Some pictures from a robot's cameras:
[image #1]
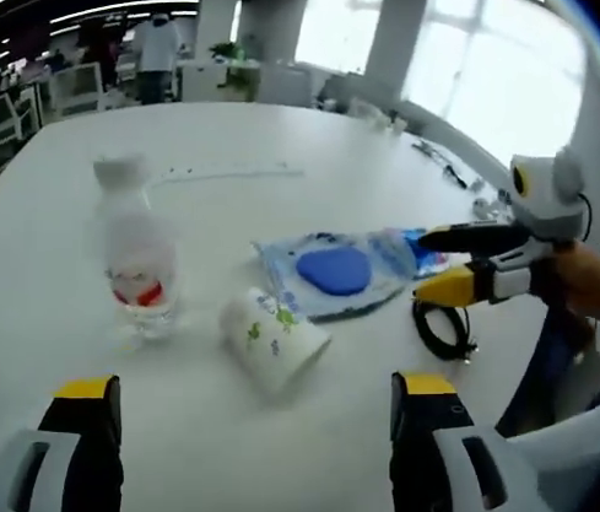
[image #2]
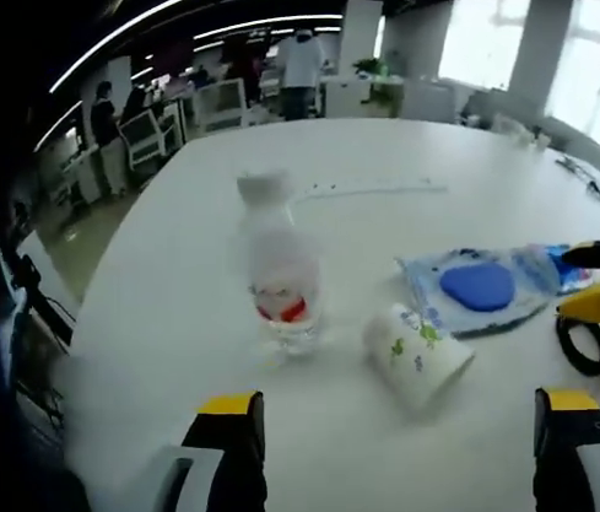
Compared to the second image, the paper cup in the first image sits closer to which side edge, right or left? Left
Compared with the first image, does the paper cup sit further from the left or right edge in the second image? Left
